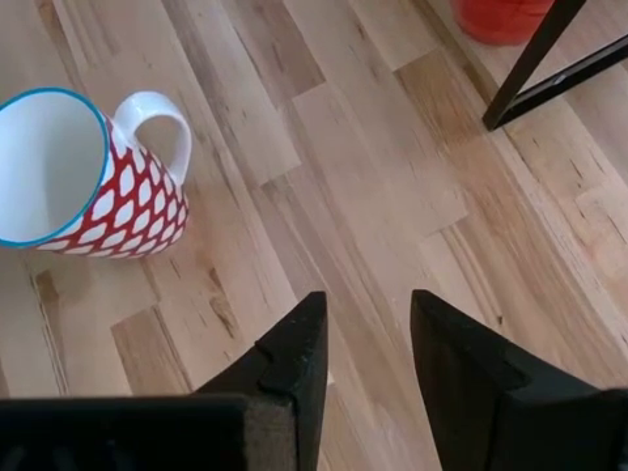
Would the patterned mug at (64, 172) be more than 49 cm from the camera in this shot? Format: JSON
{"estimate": false}
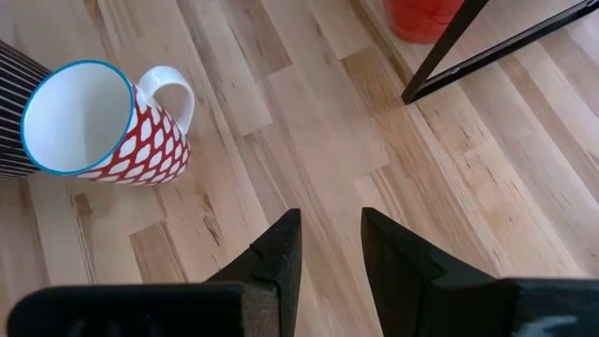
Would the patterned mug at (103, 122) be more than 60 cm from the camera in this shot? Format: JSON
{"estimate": false}
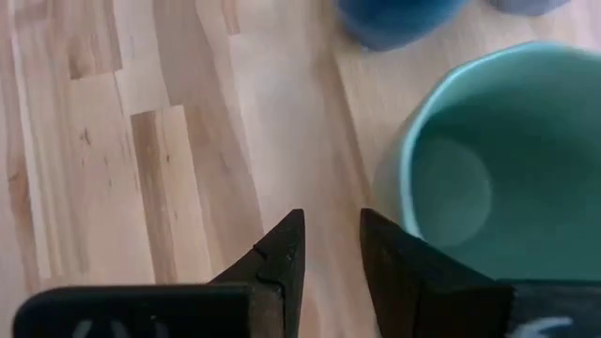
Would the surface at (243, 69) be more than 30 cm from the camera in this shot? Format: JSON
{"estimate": false}
